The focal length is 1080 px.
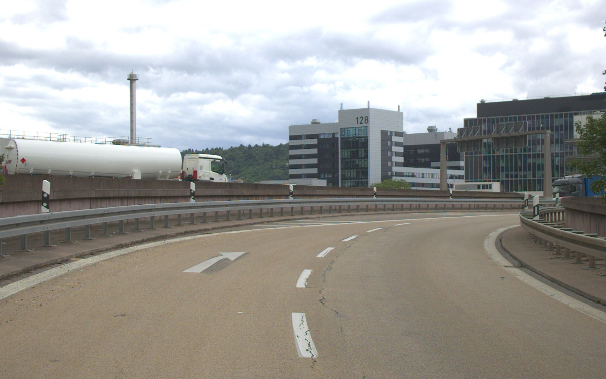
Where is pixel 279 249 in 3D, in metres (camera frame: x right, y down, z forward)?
(-0.45, 1.35, 23.14)

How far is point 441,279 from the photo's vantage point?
17586mm

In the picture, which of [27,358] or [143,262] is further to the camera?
[143,262]

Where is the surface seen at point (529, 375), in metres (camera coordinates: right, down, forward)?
(1.86, 1.54, 8.83)

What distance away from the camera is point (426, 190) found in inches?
2850

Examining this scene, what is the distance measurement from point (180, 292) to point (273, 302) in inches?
54.6

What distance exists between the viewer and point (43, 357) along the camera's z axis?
8851 mm

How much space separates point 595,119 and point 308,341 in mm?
19586

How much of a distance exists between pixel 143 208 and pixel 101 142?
42.6 m

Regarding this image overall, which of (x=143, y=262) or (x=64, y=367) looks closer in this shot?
(x=64, y=367)

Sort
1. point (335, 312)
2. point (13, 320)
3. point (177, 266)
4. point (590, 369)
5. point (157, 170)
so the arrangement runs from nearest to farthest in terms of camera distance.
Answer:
point (590, 369)
point (13, 320)
point (335, 312)
point (177, 266)
point (157, 170)

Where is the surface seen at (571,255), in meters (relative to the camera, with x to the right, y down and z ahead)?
(5.65, 1.46, 22.59)

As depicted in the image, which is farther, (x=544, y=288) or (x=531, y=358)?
(x=544, y=288)

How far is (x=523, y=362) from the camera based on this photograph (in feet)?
31.3

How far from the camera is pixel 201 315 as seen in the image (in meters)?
12.0

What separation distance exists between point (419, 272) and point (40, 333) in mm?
9828

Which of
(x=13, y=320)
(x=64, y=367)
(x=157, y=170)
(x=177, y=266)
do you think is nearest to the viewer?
(x=64, y=367)

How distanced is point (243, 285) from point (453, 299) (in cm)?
299

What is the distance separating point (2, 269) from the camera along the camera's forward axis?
50.1 ft

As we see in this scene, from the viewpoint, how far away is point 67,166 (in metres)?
64.2

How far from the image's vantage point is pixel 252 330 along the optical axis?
10.9 metres

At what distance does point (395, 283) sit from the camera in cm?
1660

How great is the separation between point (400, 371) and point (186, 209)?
20.4m
